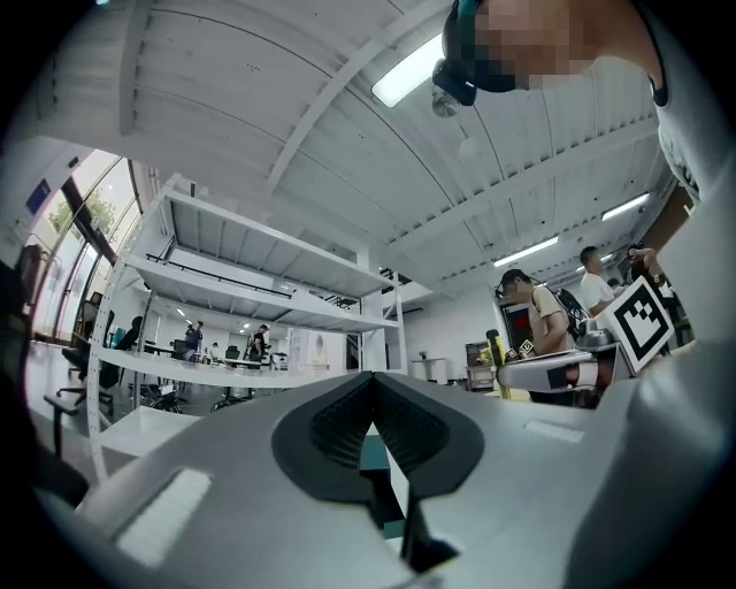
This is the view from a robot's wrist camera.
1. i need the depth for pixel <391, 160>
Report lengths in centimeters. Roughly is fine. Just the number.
146
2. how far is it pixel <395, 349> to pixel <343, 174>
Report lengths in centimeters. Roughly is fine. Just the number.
476
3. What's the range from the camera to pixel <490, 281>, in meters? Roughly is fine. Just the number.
4.15
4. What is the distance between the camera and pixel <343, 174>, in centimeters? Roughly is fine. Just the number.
158
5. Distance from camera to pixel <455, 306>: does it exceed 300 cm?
Yes
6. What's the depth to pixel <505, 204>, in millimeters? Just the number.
1883
